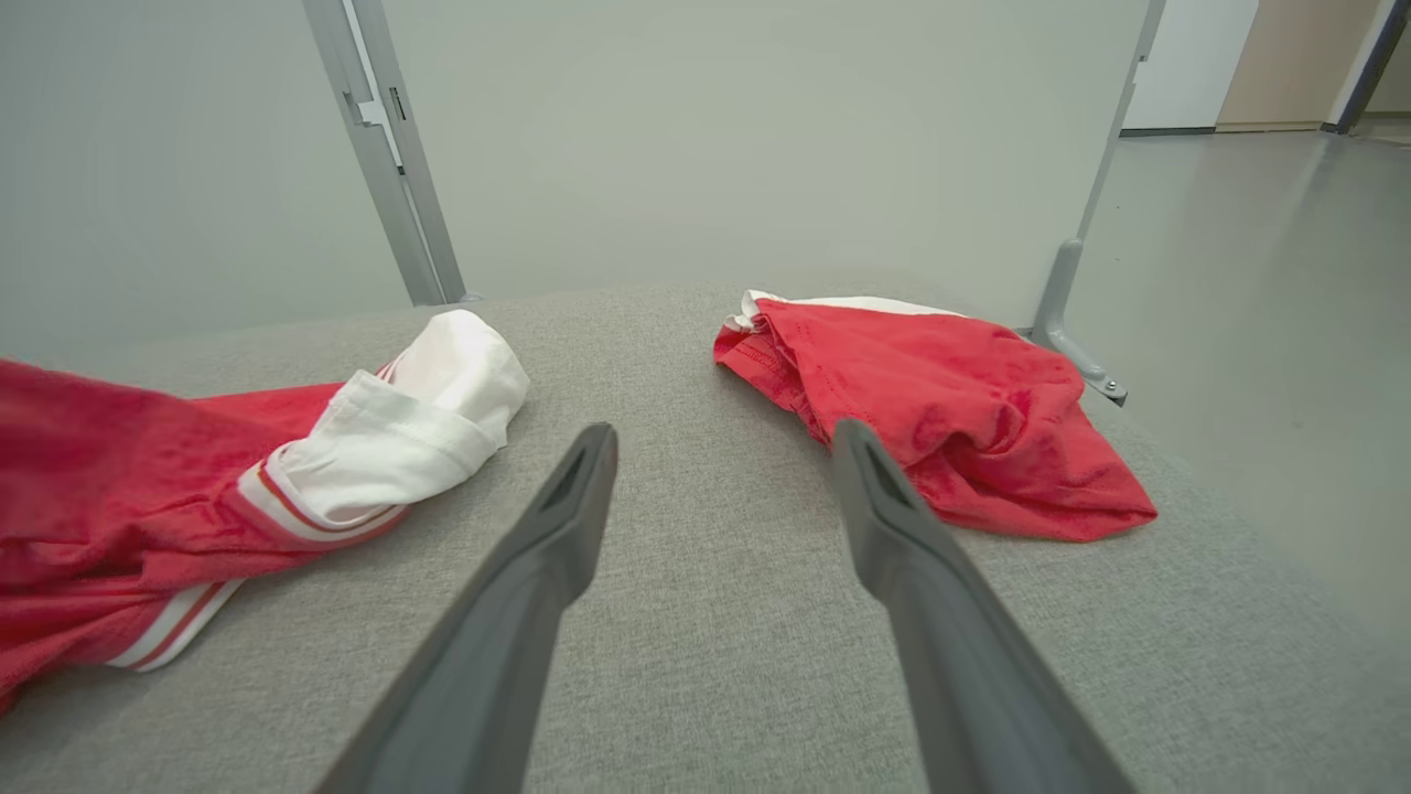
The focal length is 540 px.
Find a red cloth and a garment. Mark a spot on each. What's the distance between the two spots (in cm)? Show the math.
Red cloth: pixel (962, 393), depth ≈ 21.6 cm
Garment: pixel (173, 497), depth ≈ 20.0 cm
Difference across the image ≈ 30.9 cm
Depth difference = 21.6 − 20.0 = 1.6 cm
Straight-line distance = √(difference across the image² + depth difference²) = √(30.9² + 1.6²) = 30.9 cm
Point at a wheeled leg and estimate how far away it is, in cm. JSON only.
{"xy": [1070, 257], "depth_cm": 88.2}
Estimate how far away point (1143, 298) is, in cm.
179.3
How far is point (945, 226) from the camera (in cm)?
82.9
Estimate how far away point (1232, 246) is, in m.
2.00
